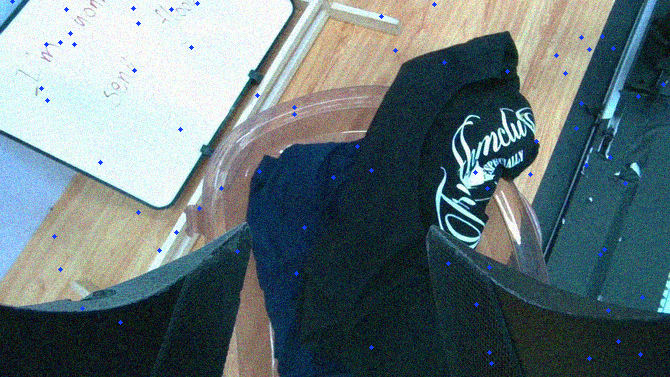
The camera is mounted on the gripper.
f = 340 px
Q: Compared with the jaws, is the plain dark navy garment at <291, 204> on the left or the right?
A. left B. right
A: A
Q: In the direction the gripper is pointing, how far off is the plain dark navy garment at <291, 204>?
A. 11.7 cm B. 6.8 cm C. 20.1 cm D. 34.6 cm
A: C
